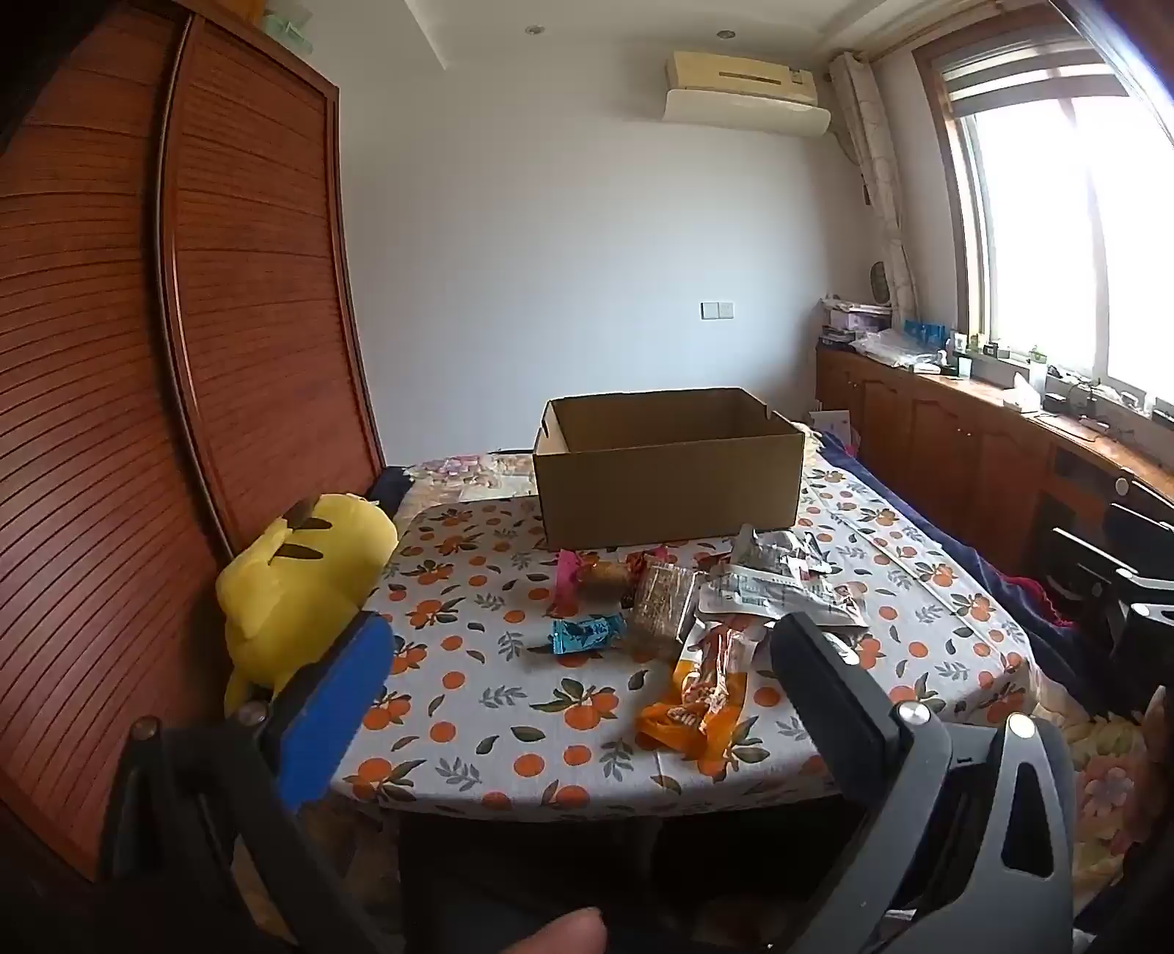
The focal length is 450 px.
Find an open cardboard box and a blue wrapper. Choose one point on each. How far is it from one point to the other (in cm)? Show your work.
Open cardboard box: pixel (668, 470), depth ≈ 47.2 cm
Blue wrapper: pixel (588, 635), depth ≈ 36.9 cm
Offset across the image ≈ 16.7 cm
Depth offset = 47.2 - 36.9 = 10.3 cm
Total distance = √(offset across the image² + depth offset²) = √(16.7² + 10.3²) = 19.6 cm
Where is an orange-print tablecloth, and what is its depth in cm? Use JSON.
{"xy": [470, 705], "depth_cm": 31.8}
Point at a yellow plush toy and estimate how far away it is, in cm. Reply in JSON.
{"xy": [301, 580], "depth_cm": 58.8}
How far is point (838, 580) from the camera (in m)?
0.41
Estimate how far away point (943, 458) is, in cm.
131.0
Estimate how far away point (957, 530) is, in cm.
125.9
